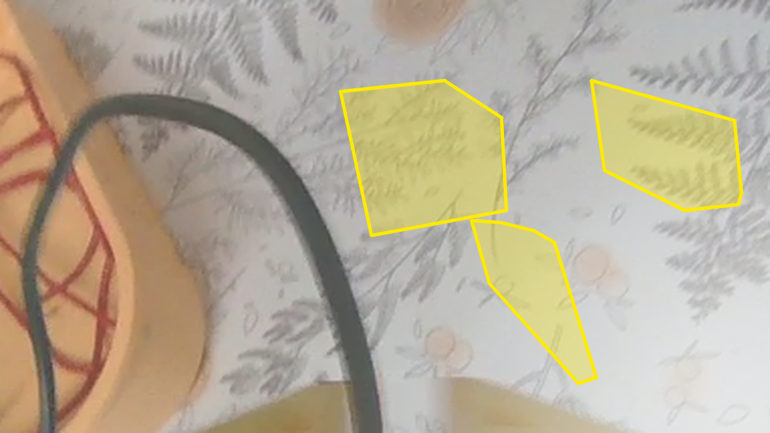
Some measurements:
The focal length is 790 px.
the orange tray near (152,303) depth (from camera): 0.251 metres
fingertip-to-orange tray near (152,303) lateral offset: 0.076 metres left
